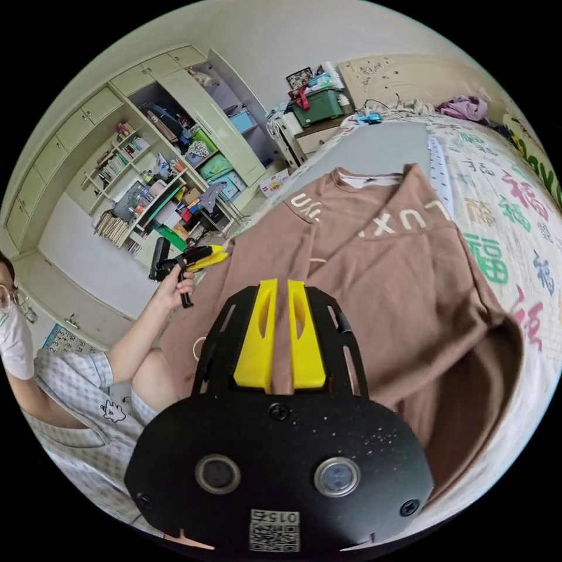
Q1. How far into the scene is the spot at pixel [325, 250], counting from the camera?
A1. 0.416 m

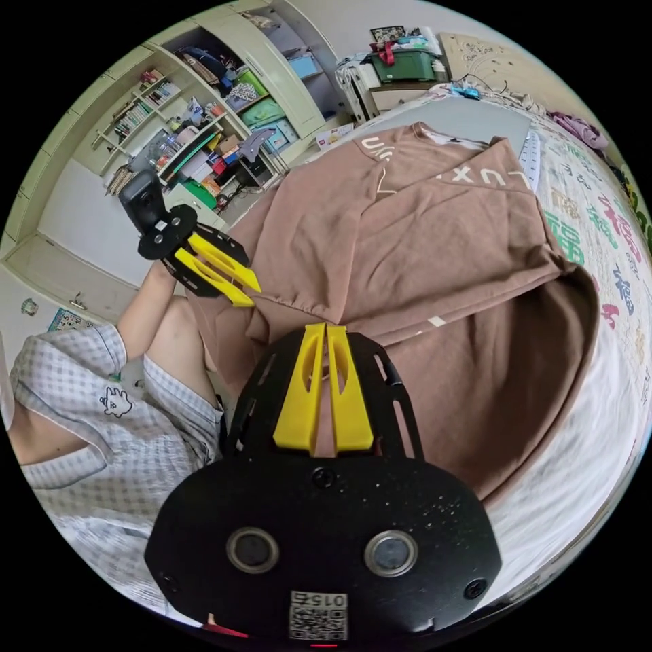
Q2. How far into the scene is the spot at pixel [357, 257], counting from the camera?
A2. 0.333 m

